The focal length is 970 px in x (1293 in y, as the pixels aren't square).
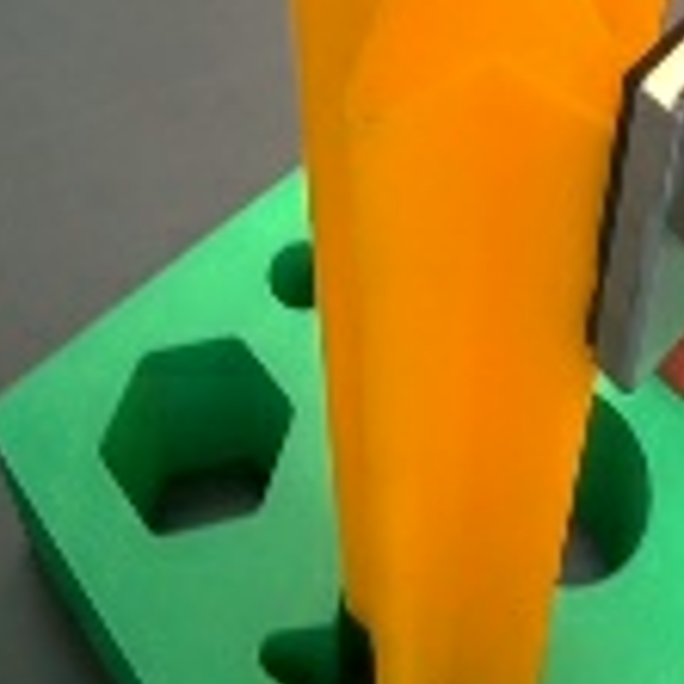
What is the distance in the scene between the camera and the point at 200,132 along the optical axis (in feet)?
1.34

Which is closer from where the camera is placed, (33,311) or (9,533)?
(9,533)

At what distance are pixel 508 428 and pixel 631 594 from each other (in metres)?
0.11

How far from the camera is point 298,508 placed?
0.26 metres

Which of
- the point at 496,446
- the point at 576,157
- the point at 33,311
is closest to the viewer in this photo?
the point at 576,157

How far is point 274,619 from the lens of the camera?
0.812 ft

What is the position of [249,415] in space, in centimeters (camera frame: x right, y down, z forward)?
(-2.8, 1.8, 31.0)

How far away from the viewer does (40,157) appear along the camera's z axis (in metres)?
0.40

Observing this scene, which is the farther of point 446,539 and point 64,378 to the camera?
point 64,378

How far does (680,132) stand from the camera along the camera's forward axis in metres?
0.10

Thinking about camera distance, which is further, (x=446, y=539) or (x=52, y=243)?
(x=52, y=243)

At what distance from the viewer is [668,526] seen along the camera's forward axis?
25.0 cm

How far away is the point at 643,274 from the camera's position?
0.376ft

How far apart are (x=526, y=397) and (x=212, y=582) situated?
13.2 centimetres

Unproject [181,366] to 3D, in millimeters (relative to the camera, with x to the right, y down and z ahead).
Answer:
(-48, 6, 300)

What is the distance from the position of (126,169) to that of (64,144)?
0.03 metres

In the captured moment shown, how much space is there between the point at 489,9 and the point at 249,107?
0.999 feet

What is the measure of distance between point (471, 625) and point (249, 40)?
290mm

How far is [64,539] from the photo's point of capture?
0.26 metres

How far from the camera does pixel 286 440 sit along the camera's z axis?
0.27m

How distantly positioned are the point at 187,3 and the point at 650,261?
36.8cm

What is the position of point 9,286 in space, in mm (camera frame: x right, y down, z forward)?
(-121, -15, 370)

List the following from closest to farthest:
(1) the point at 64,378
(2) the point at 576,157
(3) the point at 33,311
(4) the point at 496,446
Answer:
(2) the point at 576,157
(4) the point at 496,446
(1) the point at 64,378
(3) the point at 33,311
